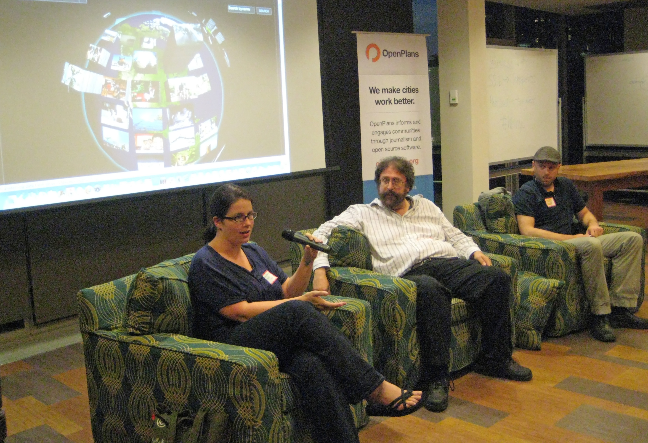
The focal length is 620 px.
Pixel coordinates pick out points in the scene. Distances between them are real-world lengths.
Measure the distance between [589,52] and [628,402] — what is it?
7254mm

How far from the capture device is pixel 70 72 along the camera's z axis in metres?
3.57

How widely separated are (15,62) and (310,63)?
2190 millimetres

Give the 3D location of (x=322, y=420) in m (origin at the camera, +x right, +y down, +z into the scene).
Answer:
(0.00, 0.64, 2.00)

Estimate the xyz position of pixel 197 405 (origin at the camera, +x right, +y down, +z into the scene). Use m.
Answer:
(-0.39, 0.56, 1.91)

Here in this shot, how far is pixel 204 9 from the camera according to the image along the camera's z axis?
416 centimetres

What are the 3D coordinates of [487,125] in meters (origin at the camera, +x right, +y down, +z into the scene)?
(1.57, -0.92, 5.99)

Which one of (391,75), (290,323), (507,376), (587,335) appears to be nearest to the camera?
(290,323)

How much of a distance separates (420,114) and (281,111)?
4.75 feet

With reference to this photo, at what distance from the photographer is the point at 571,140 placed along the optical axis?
8.95 m

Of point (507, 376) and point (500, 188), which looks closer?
point (507, 376)

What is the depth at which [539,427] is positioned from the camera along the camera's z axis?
242cm

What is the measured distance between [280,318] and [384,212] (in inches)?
46.0

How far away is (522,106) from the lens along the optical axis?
23.9 ft

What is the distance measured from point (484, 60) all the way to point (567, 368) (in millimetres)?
3662

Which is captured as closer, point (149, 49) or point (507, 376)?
point (507, 376)

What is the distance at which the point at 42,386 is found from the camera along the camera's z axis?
308 cm

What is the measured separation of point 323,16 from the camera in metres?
4.96

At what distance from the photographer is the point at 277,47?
460 centimetres

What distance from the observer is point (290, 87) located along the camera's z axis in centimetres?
471

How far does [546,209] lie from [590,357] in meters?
0.94

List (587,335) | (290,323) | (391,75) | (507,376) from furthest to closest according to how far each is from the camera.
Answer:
1. (391,75)
2. (587,335)
3. (507,376)
4. (290,323)

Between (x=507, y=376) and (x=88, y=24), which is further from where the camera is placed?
(x=88, y=24)
